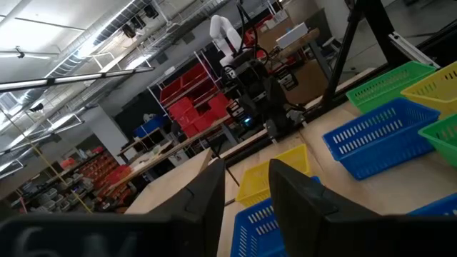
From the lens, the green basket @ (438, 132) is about 306 millimetres away.
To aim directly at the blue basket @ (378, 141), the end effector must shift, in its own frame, down.
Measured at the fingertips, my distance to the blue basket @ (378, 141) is 315 millimetres.
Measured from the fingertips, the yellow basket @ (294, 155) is 408 millimetres away.
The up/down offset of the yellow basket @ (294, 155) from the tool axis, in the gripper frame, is 165 millimetres down.
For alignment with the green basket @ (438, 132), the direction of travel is right.
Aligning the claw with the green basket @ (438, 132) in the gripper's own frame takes 268 millimetres right and 51 millimetres down.
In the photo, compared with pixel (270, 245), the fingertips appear higher.
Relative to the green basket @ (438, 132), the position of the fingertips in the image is lower.
